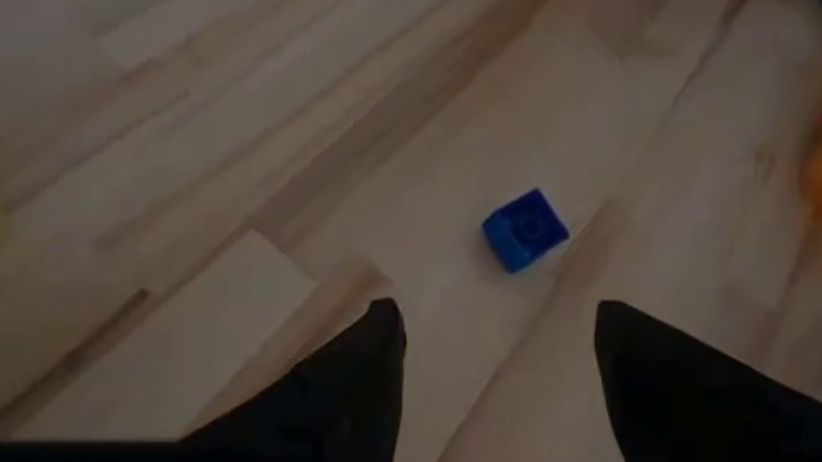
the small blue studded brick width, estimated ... 3.9 centimeters
